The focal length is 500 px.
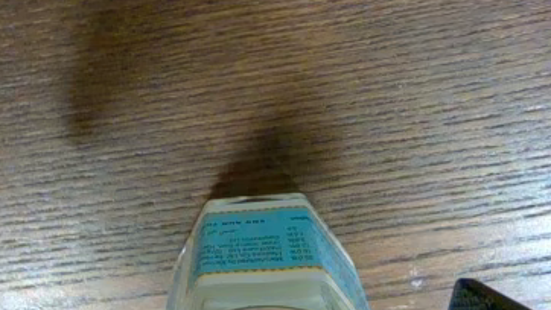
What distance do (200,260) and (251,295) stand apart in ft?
0.053

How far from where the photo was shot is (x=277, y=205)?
11.4 cm

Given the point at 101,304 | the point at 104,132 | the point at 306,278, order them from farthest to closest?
the point at 101,304, the point at 104,132, the point at 306,278

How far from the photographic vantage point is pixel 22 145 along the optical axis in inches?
4.49

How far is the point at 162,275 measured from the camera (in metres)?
0.132

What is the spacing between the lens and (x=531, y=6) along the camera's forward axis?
0.109 meters

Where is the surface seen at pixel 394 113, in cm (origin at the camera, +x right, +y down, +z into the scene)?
(2.7, -1.0, 11.7)

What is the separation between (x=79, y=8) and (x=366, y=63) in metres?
0.064

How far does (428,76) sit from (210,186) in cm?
5.6

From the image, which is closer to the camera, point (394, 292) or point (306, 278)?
point (306, 278)

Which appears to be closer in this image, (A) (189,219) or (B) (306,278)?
(B) (306,278)

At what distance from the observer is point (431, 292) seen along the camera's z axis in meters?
0.137

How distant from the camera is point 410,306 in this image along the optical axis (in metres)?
0.138

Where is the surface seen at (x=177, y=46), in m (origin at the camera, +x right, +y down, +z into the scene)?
(-0.022, -0.024, 0.106)

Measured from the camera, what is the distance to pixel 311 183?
4.81 inches

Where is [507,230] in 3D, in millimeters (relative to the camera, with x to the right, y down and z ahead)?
(56, 18, 130)

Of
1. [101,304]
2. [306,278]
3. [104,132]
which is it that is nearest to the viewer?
[306,278]

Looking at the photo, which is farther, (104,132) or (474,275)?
(474,275)

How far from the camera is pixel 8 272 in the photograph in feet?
0.421

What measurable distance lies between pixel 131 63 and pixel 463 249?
0.094 m

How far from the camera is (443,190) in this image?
12.5 cm

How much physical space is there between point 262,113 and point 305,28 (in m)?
0.021
